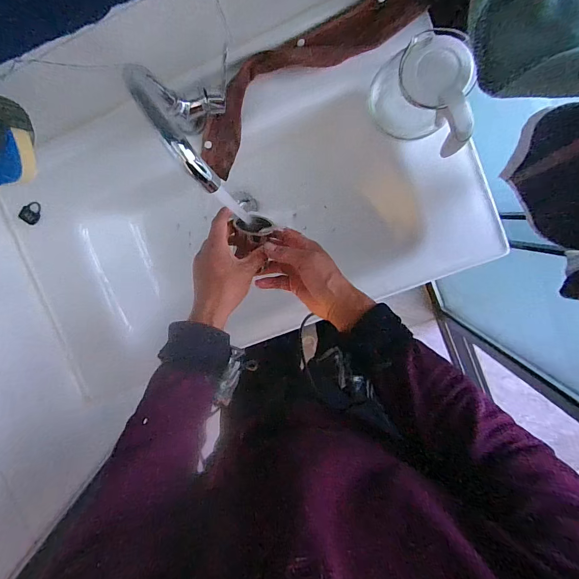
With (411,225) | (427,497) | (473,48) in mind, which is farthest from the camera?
(411,225)

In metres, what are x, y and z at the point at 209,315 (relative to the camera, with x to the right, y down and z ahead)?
(-0.096, 0.027, 0.401)

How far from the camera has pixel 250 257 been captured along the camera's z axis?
455 mm

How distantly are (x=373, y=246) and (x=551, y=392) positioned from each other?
0.509m

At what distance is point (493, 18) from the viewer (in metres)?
0.364

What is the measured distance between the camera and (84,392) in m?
0.639

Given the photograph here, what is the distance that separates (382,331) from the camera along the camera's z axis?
425 millimetres

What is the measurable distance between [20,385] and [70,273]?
0.208 m

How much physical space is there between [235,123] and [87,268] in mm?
397

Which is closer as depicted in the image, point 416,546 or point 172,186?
point 416,546

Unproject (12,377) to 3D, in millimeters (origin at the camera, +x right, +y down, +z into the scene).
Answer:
(-436, 134, 516)

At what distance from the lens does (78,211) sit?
59.5cm

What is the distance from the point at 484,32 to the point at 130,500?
1.970ft

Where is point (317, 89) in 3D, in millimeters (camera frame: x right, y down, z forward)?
(45, -343, 555)

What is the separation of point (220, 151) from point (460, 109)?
1.152 feet

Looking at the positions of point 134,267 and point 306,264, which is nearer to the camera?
point 306,264

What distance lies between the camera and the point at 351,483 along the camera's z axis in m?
0.332

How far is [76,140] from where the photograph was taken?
532 mm

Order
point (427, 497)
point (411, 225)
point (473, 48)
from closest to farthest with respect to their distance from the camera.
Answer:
point (427, 497) → point (473, 48) → point (411, 225)

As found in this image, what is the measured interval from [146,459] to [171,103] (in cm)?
42.7

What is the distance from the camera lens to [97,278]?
639 mm

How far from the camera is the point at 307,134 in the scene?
613 mm

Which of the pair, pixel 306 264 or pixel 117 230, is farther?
pixel 117 230
